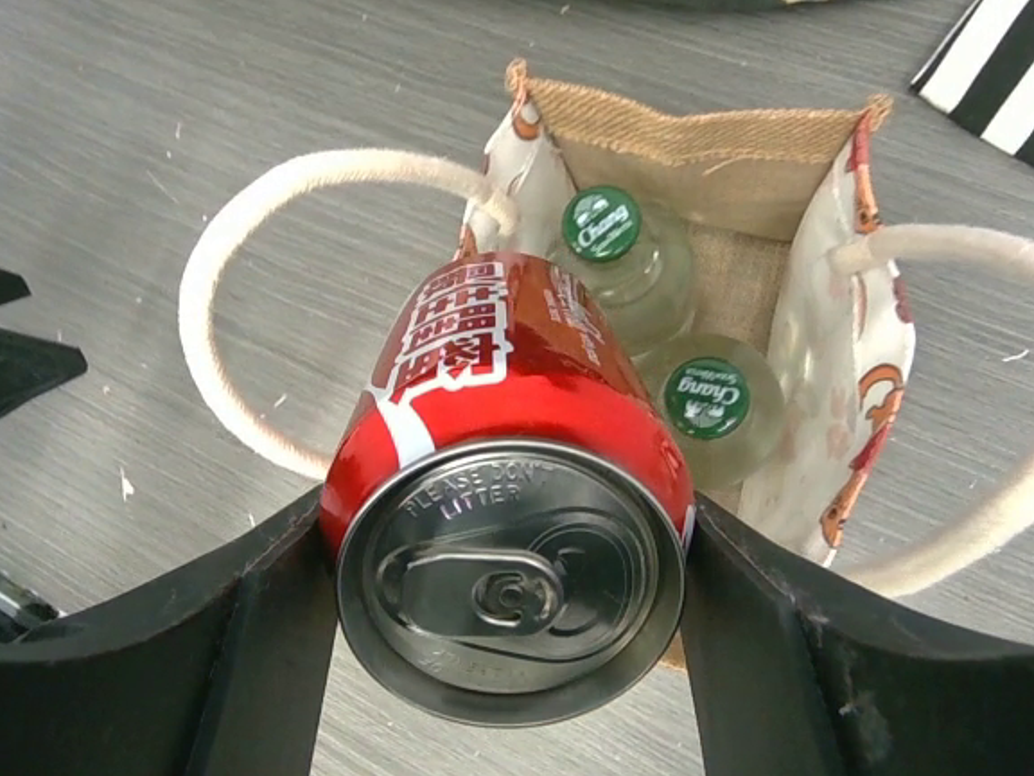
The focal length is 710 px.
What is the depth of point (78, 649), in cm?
6.5
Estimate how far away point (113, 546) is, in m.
0.473
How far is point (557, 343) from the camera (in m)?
0.126
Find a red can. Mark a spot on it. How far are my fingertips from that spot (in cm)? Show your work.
Where the fingertips would meet: pixel (507, 502), depth ≈ 14.9 cm
Red can: pixel (510, 500), depth ≈ 10.8 cm
Forward = object depth - fingertip depth = 10.8 - 14.9 = -4.1 cm
Right of the fingertips ≈ 0.1 cm
Down from the fingertips ≈ -0.5 cm
Distance = √(forward² + right² + down²) = √((-4.1)² + 0.1² + (-0.5)²) = 4.1 cm
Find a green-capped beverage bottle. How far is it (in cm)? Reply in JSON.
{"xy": [717, 392], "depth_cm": 22.4}
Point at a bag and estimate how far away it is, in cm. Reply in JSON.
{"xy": [769, 185], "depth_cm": 28.5}
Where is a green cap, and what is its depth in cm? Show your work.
Pixel: (602, 216)
Edges: (562, 223), (639, 223)
Apparent span = 639 - 562 = 77 px
True span ≈ 2.6 cm
Depth = focal length · true span / apparent span = 710 · 2.6 / 77 = 24.0 cm
